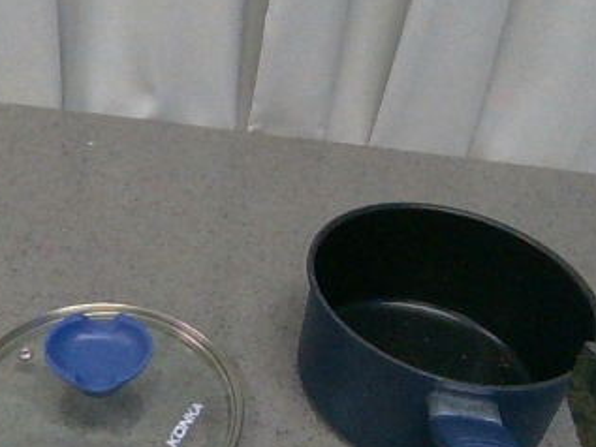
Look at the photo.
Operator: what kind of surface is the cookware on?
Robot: grey speckled countertop
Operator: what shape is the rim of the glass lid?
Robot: round
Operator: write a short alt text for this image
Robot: An open dark blue pot sits next to a glass lid with a blue knob, in front of a white curtain.
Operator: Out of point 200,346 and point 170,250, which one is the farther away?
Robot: point 170,250
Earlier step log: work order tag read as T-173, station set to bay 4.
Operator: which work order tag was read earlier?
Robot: T-173
